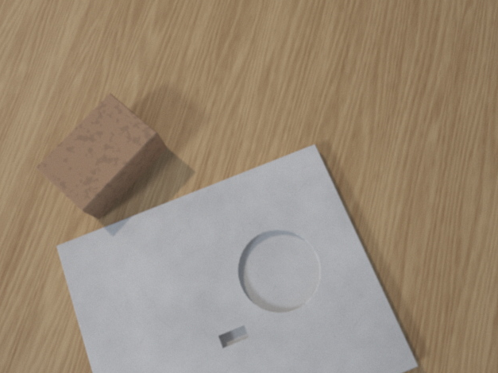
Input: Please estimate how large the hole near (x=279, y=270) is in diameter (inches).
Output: 2.0
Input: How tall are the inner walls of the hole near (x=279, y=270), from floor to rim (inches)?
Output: 0.2
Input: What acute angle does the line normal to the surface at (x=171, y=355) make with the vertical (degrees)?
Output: 0
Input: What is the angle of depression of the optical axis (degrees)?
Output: 76
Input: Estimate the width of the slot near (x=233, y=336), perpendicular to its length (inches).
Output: 0.3
